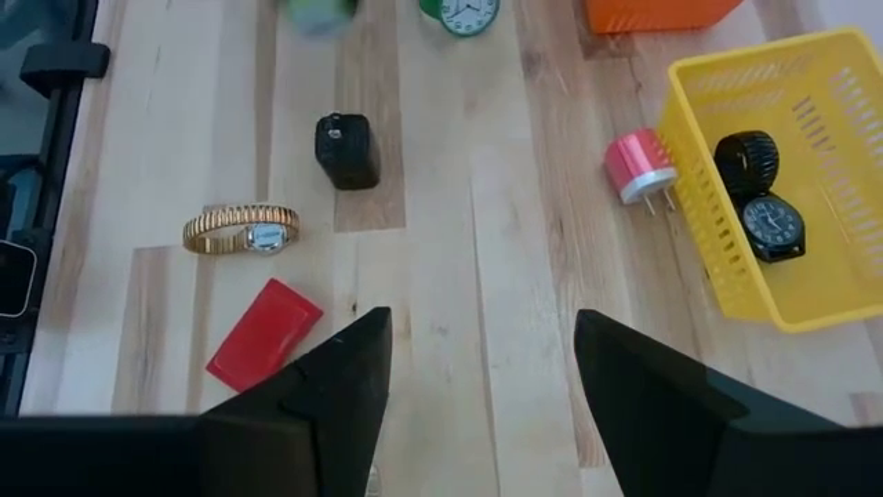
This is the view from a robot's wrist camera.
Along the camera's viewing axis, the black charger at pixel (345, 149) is 26.0 centimetres out.
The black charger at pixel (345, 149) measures 3.7 centimetres across.
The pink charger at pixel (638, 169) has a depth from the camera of 26.1 centimetres.
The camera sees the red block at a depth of 25.3 centimetres.
